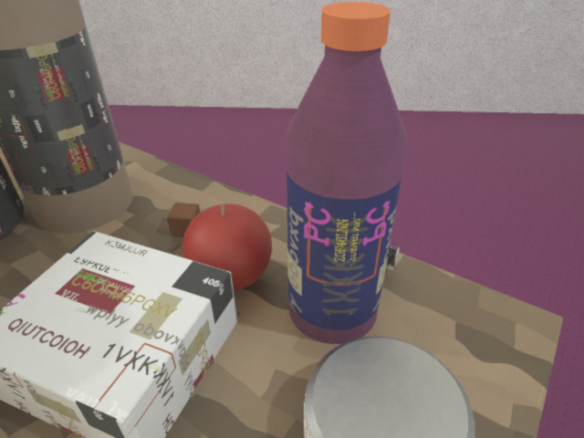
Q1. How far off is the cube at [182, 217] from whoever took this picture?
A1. Approx. 36.5 cm

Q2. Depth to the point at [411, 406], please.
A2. Approx. 22.1 cm

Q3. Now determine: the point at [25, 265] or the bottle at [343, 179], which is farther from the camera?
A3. The point at [25, 265]

